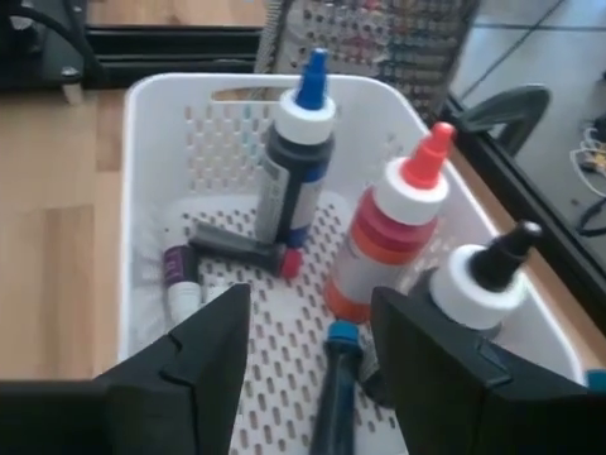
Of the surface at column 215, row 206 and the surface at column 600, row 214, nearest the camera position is the surface at column 215, row 206.
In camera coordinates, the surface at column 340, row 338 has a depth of 8.1 inches.
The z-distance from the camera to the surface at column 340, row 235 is 10.7 inches.
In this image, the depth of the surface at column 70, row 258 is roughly 8.9 inches.
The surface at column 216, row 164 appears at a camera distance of 9.9 inches.
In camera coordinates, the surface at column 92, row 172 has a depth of 10.6 inches.
